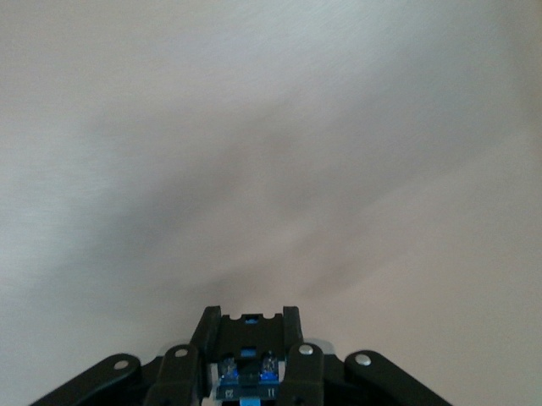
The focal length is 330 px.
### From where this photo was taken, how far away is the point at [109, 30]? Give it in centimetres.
19 centimetres.

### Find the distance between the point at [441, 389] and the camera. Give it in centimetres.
31 centimetres.

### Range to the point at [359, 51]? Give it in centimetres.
20 centimetres.

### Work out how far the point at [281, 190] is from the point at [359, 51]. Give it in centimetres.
10 centimetres.

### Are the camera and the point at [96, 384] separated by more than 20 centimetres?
No.

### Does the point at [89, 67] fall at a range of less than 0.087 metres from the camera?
No.

